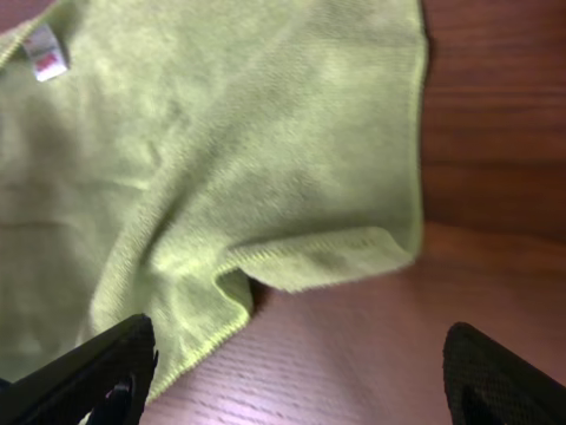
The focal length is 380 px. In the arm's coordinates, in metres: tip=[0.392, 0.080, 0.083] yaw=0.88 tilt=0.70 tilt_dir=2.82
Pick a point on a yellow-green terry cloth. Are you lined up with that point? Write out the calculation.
Yellow-green terry cloth: pixel (205, 161)
Spot straight below the gripper: (355, 324)
Error right in the image ≈ -0.069 m
Error up in the image ≈ 0.079 m
Image right, in the arm's axes = (cos(yaw), sin(yaw)) = (cos(0.88), sin(0.88)) = (0.637, 0.771)
Image up, in the arm's axes = (-sin(yaw), cos(yaw)) = (-0.771, 0.637)
Move = error right * image right + error up * image up = -0.069 * (0.637, 0.771) + 0.079 * (-0.771, 0.637) = (-0.105, -0.003) m
Goal = tip + move = (0.392, 0.080) + (-0.105, -0.003) = (0.287, 0.077) m
Distance to move = sqrt((-0.105)^2 + (-0.003)^2) = 0.105 m
Lined up (within 0.02 m)? 0.105 >= 0.02, so no
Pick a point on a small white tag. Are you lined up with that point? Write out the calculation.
Small white tag: pixel (40, 45)
Spot straight below the gripper: (355, 324)
Error right in the image ≈ -0.206 m
Error up in the image ≈ 0.179 m
Image right, in the arm's axes = (cos(yaw), sin(yaw)) = (cos(0.88), sin(0.88)) = (0.637, 0.771)
Image up, in the arm's axes = (-sin(yaw), cos(yaw)) = (-0.771, 0.637)
Move = error right * image right + error up * image up = -0.206 * (0.637, 0.771) + 0.179 * (-0.771, 0.637) = (-0.269, -0.045) m
Goal = tip + move = (0.392, 0.080) + (-0.269, -0.045) = (0.123, 0.035) m
Distance to move = sqrt((-0.269)^2 + (-0.045)^2) = 0.273 m
Lined up (within 0.02 m)? 0.273 >= 0.02, so no
